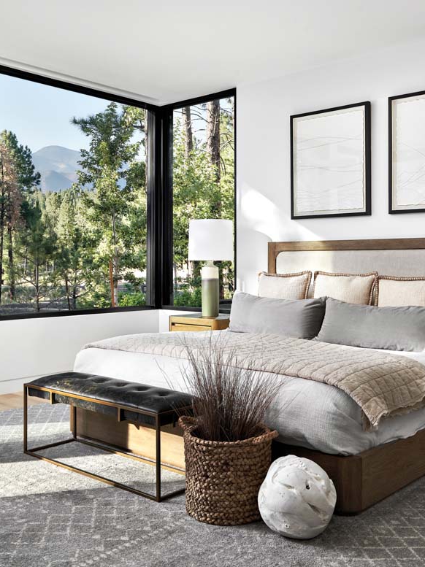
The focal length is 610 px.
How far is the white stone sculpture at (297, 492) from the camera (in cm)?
229.3
